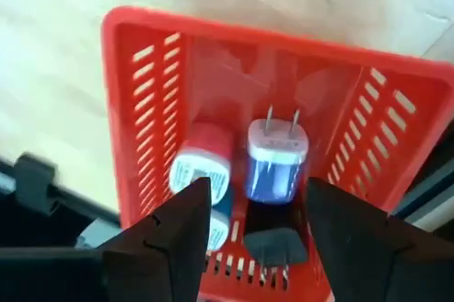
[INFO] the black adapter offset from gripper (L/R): Right: 14 mm.
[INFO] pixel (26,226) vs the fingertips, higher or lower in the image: Lower.
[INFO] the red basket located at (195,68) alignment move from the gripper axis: Left: 28 mm; up: 35 mm.
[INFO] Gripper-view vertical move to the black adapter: Down.
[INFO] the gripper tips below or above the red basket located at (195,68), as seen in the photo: Below.
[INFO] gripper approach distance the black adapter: 35 mm.
